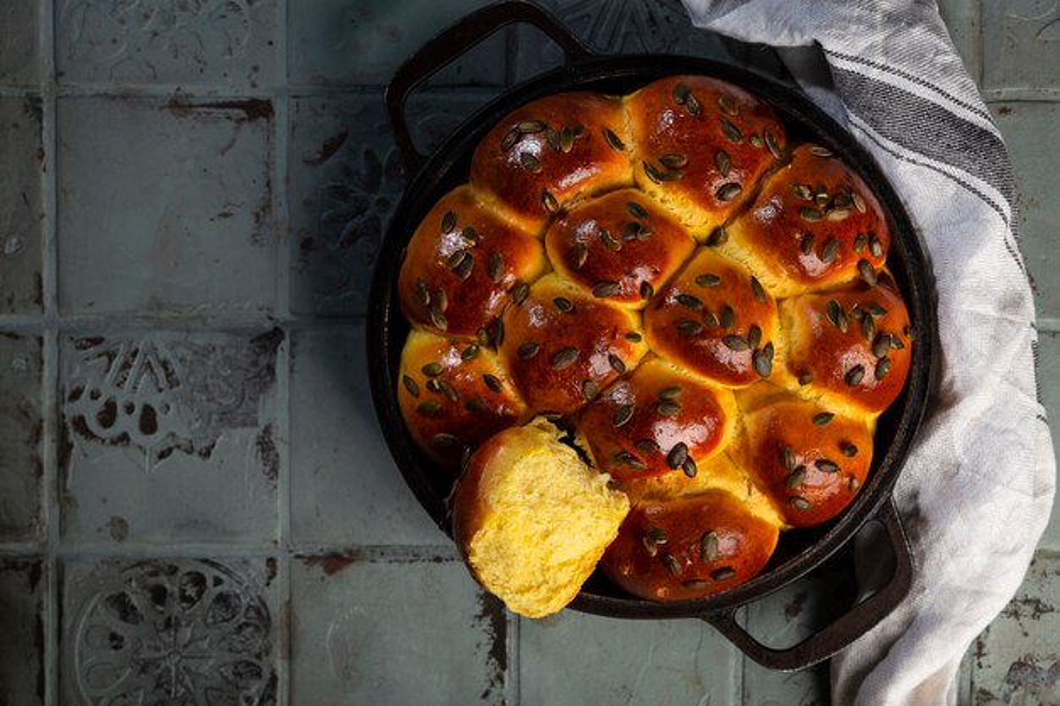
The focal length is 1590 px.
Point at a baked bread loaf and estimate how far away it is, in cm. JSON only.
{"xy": [645, 341], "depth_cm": 71.7}
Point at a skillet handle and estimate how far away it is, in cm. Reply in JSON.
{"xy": [842, 623], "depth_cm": 78.1}
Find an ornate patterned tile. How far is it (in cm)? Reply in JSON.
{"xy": [170, 437], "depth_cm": 87.4}
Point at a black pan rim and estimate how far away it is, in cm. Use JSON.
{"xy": [788, 110], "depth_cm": 75.3}
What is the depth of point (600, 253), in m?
0.709
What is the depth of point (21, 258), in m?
0.869
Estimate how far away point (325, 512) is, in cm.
86.9
